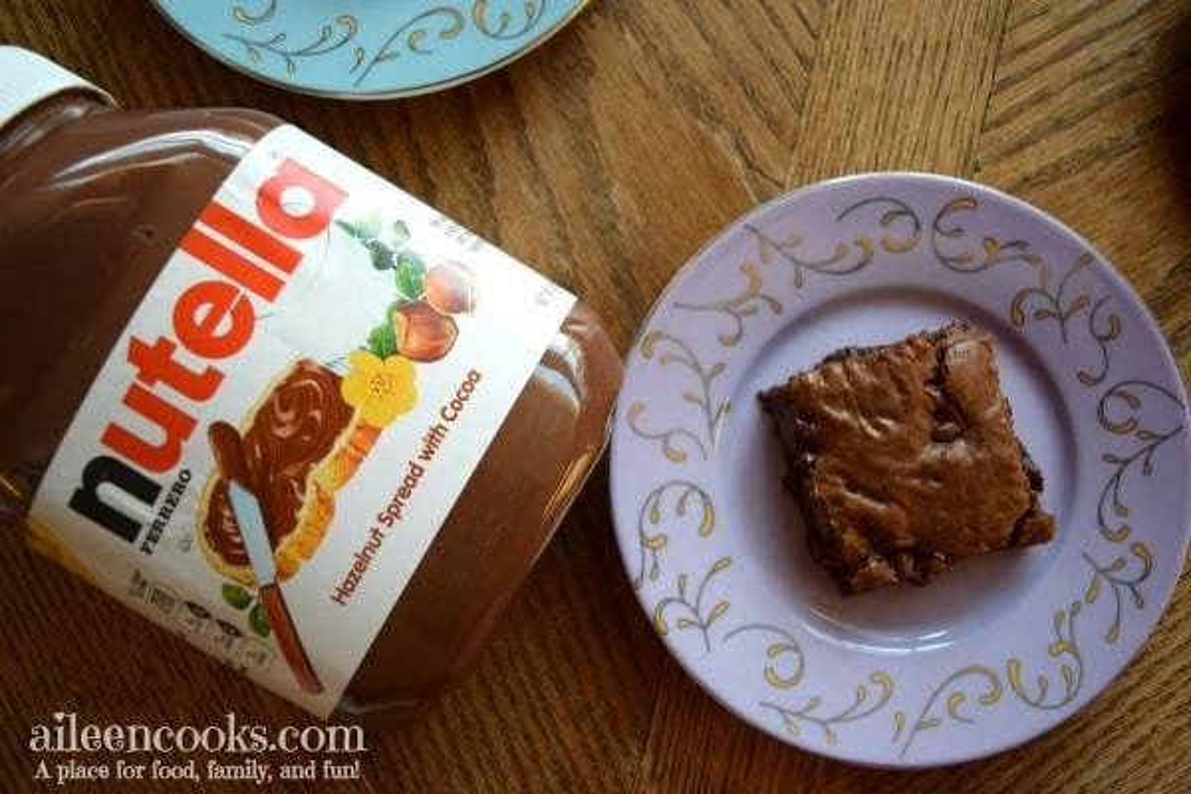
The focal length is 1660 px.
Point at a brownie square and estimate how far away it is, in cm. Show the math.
Location: (906, 459)
Edge pixels: (777, 386), (1049, 538)
Span in pixels = √((1049 − 777)² + (538 − 386)²) = 312 px
Physical span ≈ 7.5 cm
Depth = focal length × physical span ÷ span in pixels = 1660 × 7.5 ÷ 312 = 39.9 cm
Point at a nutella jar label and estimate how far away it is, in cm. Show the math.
Location: (292, 417)
Edge pixels: (169, 628), (419, 203)
Span in pixels = √((419 − 169)² + (628 − 203)²) = 493 px
Physical span ≈ 10.6 cm
Depth = focal length × physical span ÷ span in pixels = 1660 × 10.6 ÷ 493 = 35.7 cm
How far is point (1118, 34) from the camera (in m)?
0.425
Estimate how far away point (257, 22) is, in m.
0.404
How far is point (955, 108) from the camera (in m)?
0.426
